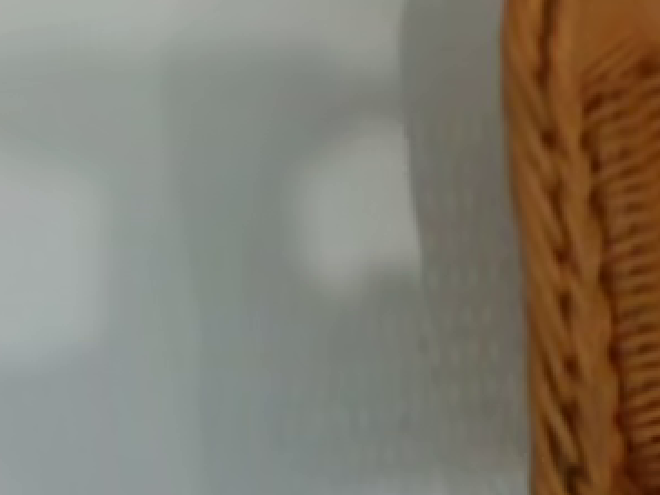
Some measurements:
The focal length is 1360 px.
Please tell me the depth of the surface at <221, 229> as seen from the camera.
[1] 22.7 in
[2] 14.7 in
[2]
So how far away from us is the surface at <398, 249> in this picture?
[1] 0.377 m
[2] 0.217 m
[1]
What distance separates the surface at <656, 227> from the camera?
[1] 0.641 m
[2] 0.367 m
[2]
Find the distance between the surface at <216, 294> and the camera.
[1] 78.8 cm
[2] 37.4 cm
[2]
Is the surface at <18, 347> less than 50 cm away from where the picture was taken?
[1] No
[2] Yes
[2]
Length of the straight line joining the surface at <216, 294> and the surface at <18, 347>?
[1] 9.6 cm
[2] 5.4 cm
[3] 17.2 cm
[2]
